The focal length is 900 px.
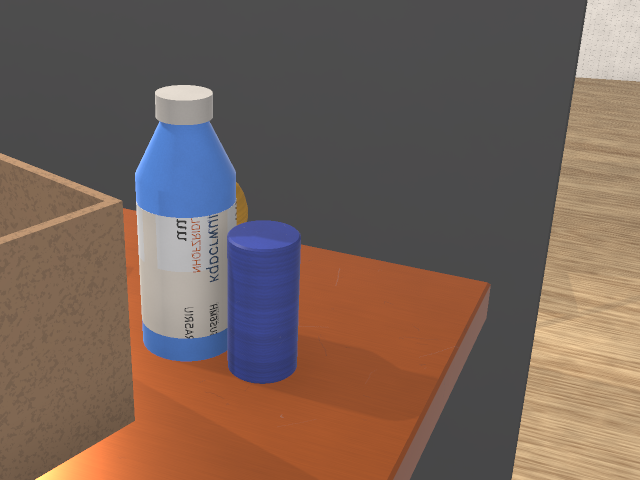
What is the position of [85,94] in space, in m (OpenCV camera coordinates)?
(-0.254, -0.158, 0.980)

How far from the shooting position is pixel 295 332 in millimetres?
491

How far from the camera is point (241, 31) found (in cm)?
88.3

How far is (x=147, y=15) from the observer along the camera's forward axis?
36.01 inches

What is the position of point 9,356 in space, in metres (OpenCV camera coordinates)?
(-0.131, 0.049, 0.381)

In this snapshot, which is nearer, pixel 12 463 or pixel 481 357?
pixel 12 463

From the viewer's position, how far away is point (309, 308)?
570 millimetres

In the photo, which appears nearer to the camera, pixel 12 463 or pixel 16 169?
pixel 12 463

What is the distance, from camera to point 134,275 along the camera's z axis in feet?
1.974

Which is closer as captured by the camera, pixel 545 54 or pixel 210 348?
pixel 210 348

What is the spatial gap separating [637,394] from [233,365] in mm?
1341

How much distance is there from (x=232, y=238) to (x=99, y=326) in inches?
3.38

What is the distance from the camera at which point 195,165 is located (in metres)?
0.468

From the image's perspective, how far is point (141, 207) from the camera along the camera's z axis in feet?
1.579

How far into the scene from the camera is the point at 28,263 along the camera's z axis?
0.375m

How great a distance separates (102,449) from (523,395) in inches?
22.97
